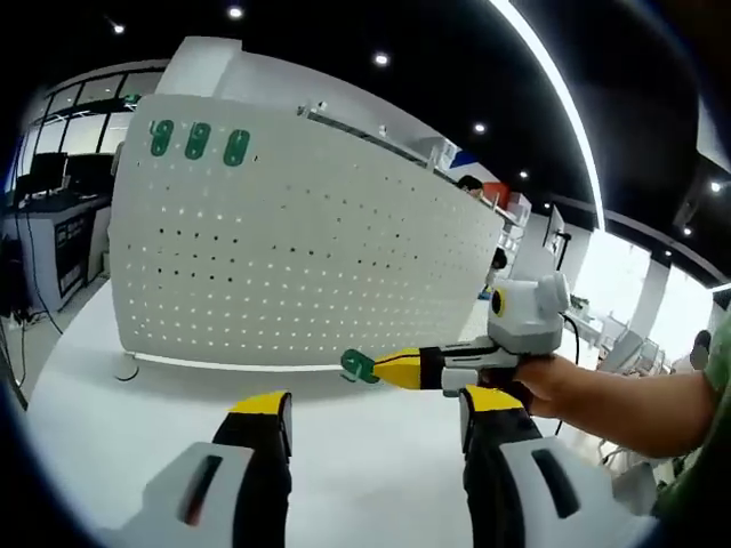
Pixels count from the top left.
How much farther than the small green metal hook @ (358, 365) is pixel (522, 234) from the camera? 4038 mm
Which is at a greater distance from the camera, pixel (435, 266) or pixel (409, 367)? pixel (435, 266)
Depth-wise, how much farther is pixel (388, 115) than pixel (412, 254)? 2213 mm
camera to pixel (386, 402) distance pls 367 mm
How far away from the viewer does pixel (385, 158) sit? 311 mm
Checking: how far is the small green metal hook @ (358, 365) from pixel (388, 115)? 3262 mm
